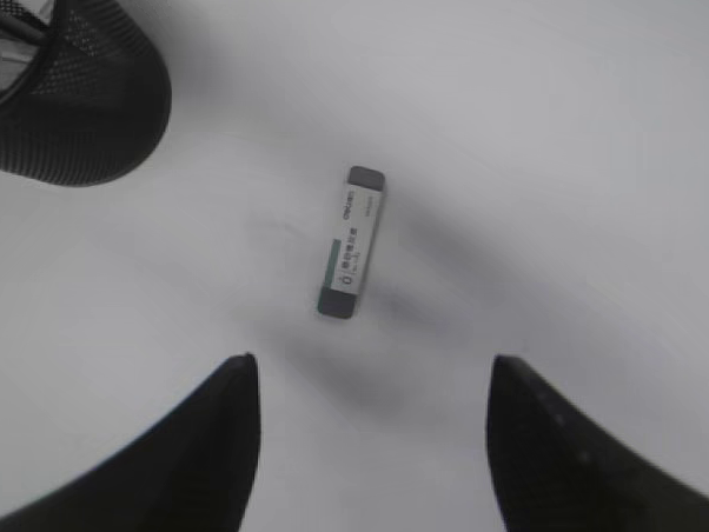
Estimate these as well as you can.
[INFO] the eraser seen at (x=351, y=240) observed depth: 240 millimetres
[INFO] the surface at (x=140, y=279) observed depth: 245 millimetres
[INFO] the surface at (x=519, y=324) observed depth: 251 millimetres
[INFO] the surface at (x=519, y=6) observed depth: 255 millimetres
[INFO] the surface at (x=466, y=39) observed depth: 253 millimetres
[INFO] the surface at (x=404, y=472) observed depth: 248 millimetres
